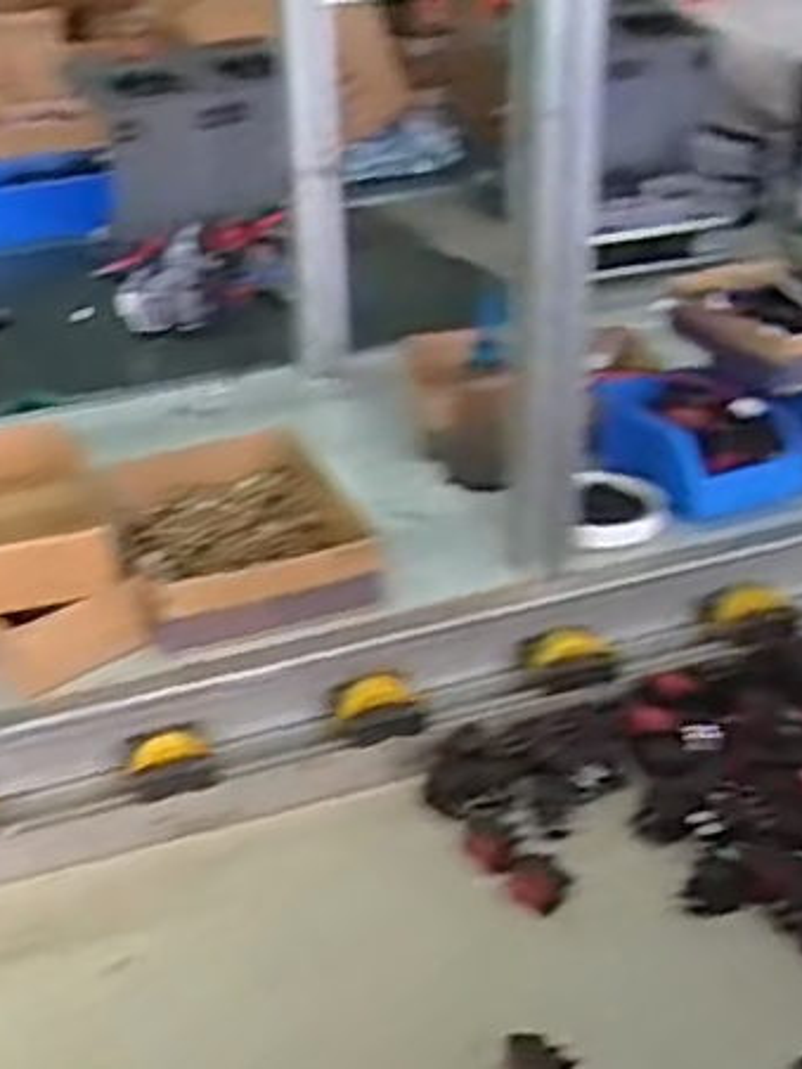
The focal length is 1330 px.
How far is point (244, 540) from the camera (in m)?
0.93
